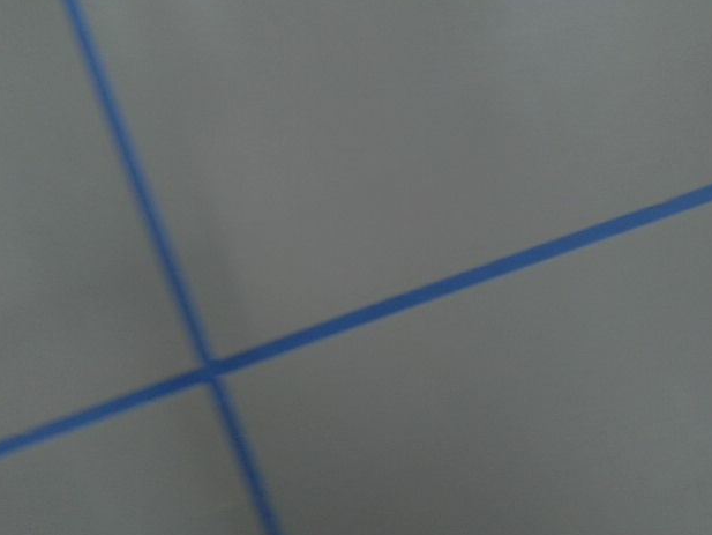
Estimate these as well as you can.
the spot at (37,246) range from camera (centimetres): 35.2
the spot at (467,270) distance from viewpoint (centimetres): 33.2
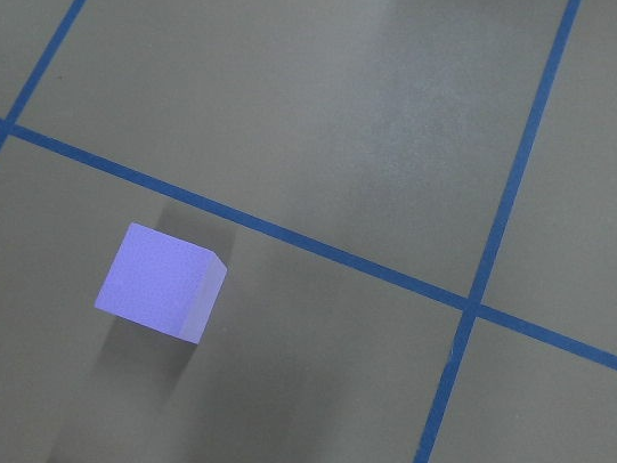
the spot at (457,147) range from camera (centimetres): 43.5
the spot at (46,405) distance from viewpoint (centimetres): 38.3
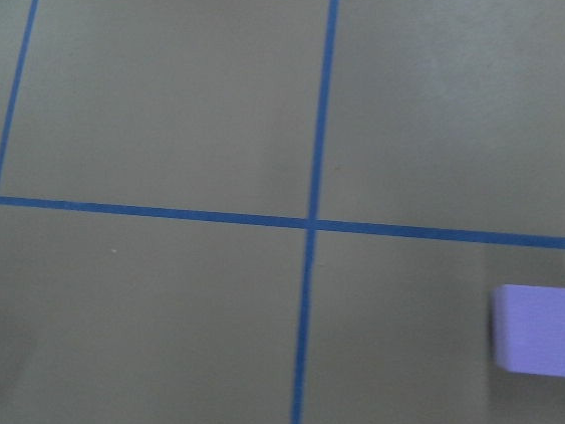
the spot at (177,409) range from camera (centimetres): 44.8
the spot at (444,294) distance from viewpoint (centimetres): 40.5
